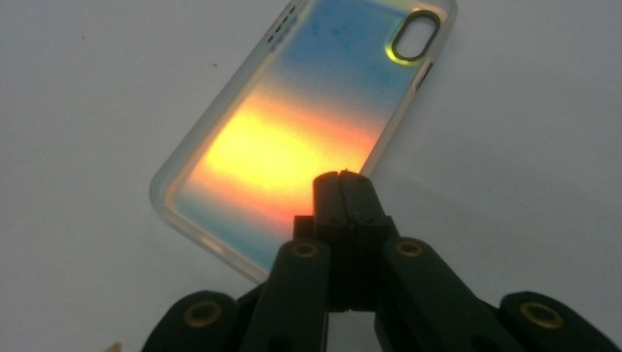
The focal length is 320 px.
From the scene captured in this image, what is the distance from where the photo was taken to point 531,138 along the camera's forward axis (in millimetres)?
129

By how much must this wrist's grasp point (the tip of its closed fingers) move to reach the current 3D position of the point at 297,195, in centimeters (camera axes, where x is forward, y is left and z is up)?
(1.4, 1.4, -0.1)

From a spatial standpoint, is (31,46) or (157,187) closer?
(157,187)

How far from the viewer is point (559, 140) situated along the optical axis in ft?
0.417

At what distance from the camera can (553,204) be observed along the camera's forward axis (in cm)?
12.0

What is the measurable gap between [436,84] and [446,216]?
0.059 m

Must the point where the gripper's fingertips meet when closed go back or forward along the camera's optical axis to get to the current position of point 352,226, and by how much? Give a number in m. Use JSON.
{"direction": "back", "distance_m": 0.033}

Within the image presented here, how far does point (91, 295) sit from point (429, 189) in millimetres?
145

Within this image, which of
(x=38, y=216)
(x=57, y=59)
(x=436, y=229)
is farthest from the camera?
(x=57, y=59)

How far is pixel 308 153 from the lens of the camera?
14.0 cm

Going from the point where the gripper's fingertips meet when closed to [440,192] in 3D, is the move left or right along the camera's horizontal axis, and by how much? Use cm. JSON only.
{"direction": "right", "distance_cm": 4.3}

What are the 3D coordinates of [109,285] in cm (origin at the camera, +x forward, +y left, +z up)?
(13.1, 8.4, -4.6)

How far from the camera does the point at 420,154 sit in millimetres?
133

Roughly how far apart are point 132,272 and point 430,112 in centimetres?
14.3

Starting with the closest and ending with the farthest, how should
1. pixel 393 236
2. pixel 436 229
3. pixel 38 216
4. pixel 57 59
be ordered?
pixel 393 236
pixel 436 229
pixel 38 216
pixel 57 59

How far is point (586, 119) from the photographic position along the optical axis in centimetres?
12.8

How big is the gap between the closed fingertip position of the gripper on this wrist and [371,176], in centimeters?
2.7

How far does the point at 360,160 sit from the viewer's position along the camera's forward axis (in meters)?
0.136

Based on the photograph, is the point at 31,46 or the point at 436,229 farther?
the point at 31,46

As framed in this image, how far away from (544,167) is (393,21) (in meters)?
0.093

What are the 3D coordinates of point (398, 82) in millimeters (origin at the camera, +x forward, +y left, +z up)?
(144, -40, 42)

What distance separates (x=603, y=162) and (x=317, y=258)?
126mm

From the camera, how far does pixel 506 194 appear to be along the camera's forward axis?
0.406 feet

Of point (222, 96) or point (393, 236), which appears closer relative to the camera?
point (393, 236)

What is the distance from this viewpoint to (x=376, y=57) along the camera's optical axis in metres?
0.149

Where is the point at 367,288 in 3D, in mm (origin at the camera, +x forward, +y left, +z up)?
(78, -14, -28)
